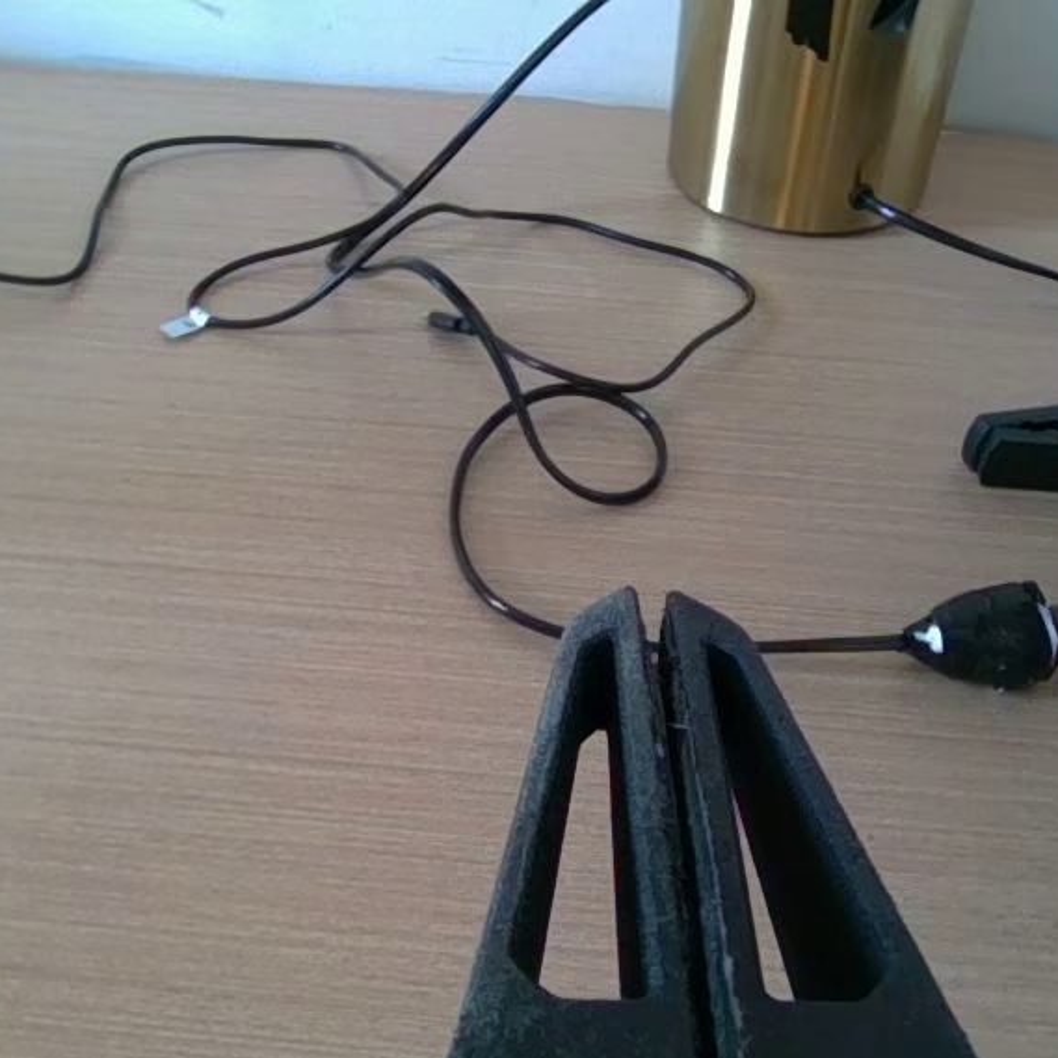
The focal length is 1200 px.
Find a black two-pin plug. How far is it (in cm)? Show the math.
Location: (997, 638)
Edge pixels: (973, 590), (1021, 687)
Apparent size = √((1021 − 973)² + (687 − 590)²) = 108 px
Actual size ≈ 3.1 cm
Distance from the camera = focal length × actual size / apparent size = 1200 × 3.1 / 108 = 34.4 cm
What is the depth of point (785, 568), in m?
0.39
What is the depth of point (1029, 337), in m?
0.47
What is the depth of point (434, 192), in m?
0.54
